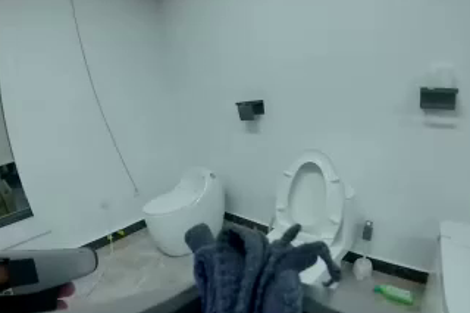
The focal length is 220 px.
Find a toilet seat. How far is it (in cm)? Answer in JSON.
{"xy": [310, 194], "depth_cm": 109.1}
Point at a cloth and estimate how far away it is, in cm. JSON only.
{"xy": [248, 281], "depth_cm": 7.9}
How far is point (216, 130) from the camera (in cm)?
192.3
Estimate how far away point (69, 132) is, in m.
1.627
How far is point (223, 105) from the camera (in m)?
1.779
